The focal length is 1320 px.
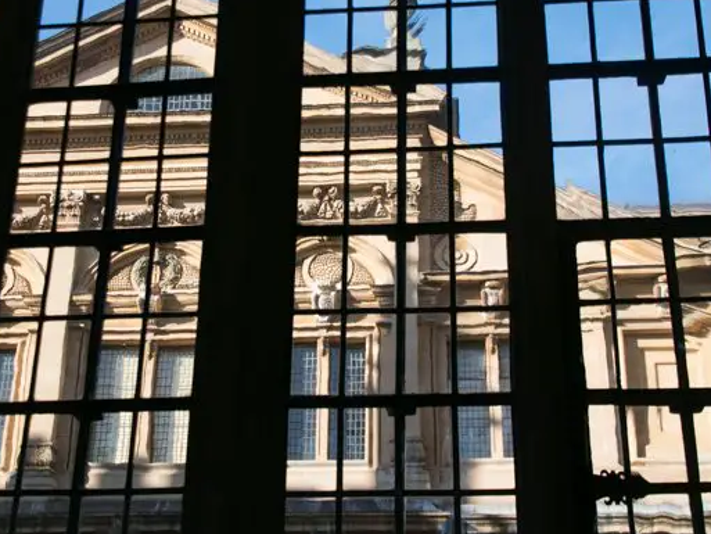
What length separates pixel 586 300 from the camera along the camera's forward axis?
303 inches

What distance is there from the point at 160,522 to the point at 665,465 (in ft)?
9.33

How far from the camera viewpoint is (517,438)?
24.1 feet

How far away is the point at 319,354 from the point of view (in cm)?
785

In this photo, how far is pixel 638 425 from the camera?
24.3 feet

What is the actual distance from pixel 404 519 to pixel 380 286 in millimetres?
1531

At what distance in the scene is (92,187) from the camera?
28.2 feet

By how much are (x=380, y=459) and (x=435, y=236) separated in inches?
59.3

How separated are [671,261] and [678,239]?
0.16 m

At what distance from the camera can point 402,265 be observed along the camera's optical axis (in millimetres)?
8051

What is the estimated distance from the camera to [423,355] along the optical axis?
7827mm

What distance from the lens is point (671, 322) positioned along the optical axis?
25.0 ft

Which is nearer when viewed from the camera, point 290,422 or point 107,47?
point 290,422

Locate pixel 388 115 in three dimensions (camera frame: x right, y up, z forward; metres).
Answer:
(0.22, 0.98, 8.53)

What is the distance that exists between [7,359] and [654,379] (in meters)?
3.88

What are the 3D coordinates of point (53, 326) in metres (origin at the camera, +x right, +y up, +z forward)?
(-1.86, -0.37, 8.07)

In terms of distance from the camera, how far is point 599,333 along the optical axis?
7.64 metres

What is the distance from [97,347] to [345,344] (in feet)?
4.91

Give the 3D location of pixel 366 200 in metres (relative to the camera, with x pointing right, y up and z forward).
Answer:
(0.07, 0.42, 8.35)

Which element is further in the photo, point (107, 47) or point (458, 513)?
point (107, 47)
